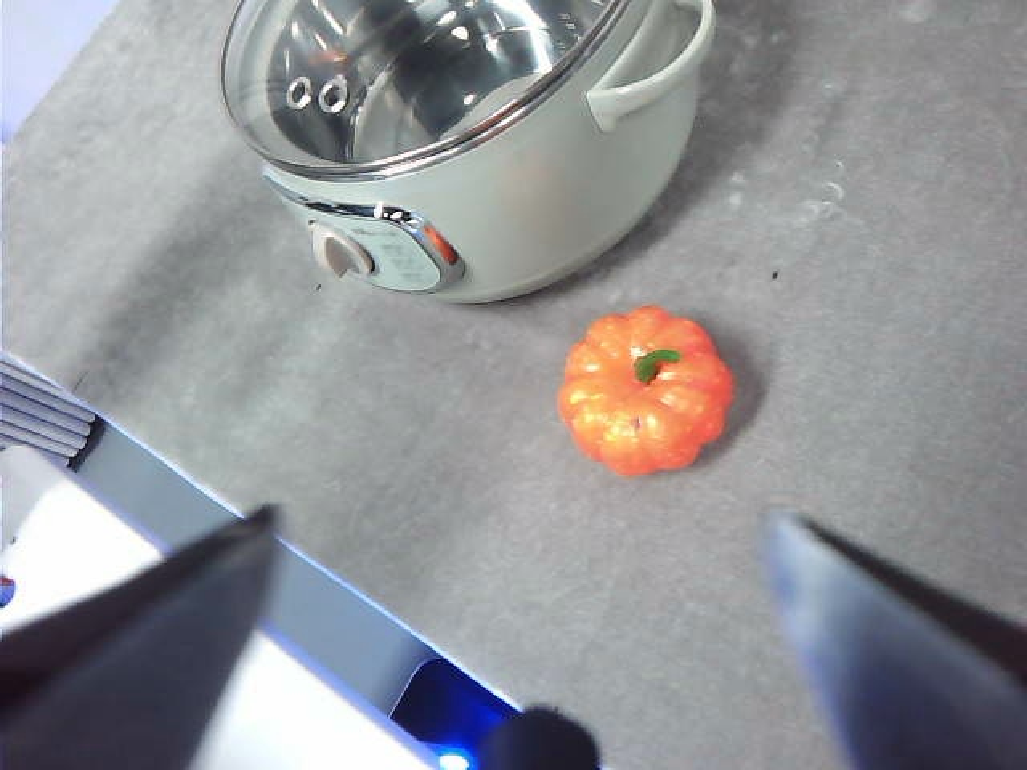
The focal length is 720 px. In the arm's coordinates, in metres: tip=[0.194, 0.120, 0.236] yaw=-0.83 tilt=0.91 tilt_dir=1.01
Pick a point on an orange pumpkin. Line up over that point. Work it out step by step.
Orange pumpkin: at (647, 392)
Going straight down, the gripper lands at: (681, 670)
Error right in the image ~ 0.001 m
Error up in the image ~ 0.113 m
Image right, in the arm's axes = (cos(yaw), sin(yaw)) = (cos(-0.83), sin(-0.83)) = (0.675, -0.738)
Image up, in the arm's axes = (-sin(yaw), cos(yaw)) = (0.738, 0.675)
Move = error right * image right + error up * image up = 0.001 * (0.675, -0.738) + 0.113 * (0.738, 0.675) = (0.084, 0.076) m
New position = tip + move = (0.194, 0.120) + (0.084, 0.076) = (0.278, 0.196) m
Length of the move = sqrt(0.084**2 + 0.076**2) = 0.113 m
Lined up before the move (within 0.02 m)? 0.113 >= 0.02, so no
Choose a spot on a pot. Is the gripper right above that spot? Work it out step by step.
Pot: at (461, 151)
Going straight down, the gripper lands at: (681, 670)
Error right in the image ~ -0.060 m
Error up in the image ~ 0.198 m
Image right, in the arm's axes = (cos(yaw), sin(yaw)) = (cos(-0.83), sin(-0.83)) = (0.675, -0.738)
Image up, in the arm's axes = (-sin(yaw), cos(yaw)) = (0.738, 0.675)
Move = error right * image right + error up * image up = -0.060 * (0.675, -0.738) + 0.198 * (0.738, 0.675) = (0.106, 0.178) m
New position = tip + move = (0.194, 0.120) + (0.106, 0.178) = (0.300, 0.298) m
Length of the move = sqrt(0.106**2 + 0.178**2) = 0.207 m
Lined up (within 0.02 m)? 0.207 >= 0.02, so no
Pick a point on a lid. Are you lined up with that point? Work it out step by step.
Lid: at (340, 87)
Going straight down, the gripper lands at: (681, 670)
Error right in the image ~ -0.176 m
Error up in the image ~ 0.347 m
Image right, in the arm's axes = (cos(yaw), sin(yaw)) = (cos(-0.83), sin(-0.83)) = (0.675, -0.738)
Image up, in the arm's axes = (-sin(yaw), cos(yaw)) = (0.738, 0.675)
Move = error right * image right + error up * image up = -0.176 * (0.675, -0.738) + 0.347 * (0.738, 0.675) = (0.137, 0.364) m
New position = tip + move = (0.194, 0.120) + (0.137, 0.364) = (0.331, 0.484) m
Length of the move = sqrt(0.137**2 + 0.364**2) = 0.389 m
Lined up (within 0.02 m)? 0.389 >= 0.02, so no
